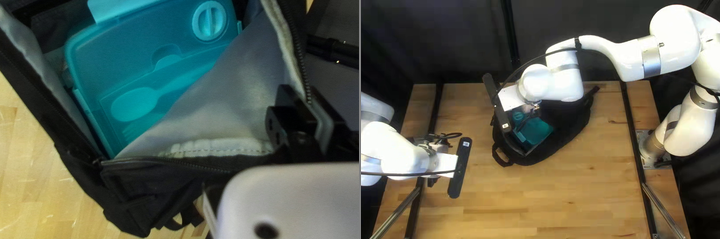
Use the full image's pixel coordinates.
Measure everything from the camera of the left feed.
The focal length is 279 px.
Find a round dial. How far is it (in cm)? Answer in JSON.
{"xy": [209, 20], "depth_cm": 30.5}
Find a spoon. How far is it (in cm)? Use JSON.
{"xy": [133, 103], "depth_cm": 30.8}
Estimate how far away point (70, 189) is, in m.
0.434
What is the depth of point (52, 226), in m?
0.446
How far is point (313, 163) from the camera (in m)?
0.101
